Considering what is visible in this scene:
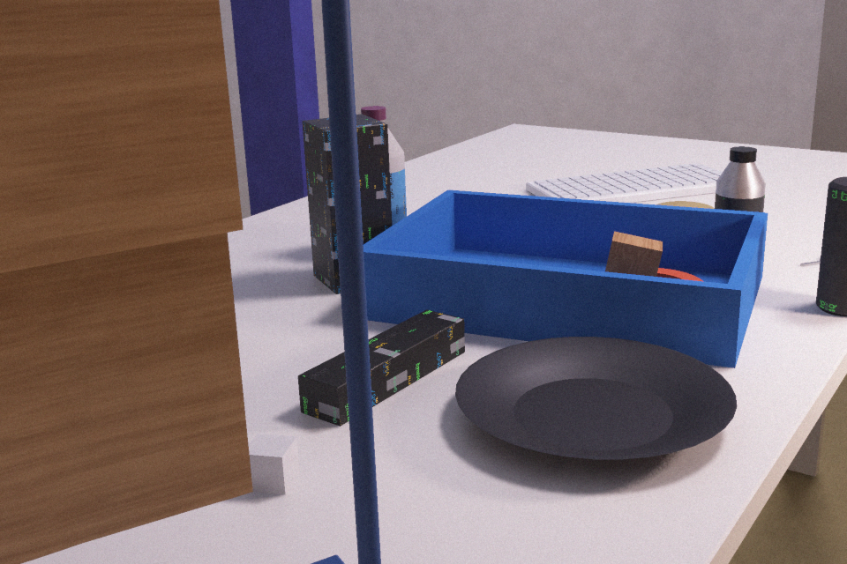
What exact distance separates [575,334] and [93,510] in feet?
1.862

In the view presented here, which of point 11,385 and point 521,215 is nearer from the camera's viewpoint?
point 11,385

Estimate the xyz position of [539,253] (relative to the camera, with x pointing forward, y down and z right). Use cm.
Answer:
(119.9, -3.5, 14.1)

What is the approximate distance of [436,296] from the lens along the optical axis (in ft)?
3.246

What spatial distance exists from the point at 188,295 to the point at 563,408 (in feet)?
1.440

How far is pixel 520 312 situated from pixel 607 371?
118 mm

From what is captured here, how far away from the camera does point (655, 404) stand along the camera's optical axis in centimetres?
82.2

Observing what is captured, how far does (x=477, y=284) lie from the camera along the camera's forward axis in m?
0.967

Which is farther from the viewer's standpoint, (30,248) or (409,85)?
(409,85)

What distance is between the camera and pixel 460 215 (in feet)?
4.017

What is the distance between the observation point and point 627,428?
30.85 inches

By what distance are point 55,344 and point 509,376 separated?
19.48 inches

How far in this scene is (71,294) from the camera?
429 mm

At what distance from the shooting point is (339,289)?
1107 millimetres

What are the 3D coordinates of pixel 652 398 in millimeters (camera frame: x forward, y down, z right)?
(831, 98, 192)

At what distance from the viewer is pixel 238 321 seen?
1041mm

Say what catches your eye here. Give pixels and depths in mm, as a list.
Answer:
- plate (595, 397): 836 mm
- keyboard (632, 184): 1460 mm

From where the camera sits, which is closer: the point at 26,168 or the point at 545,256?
the point at 26,168
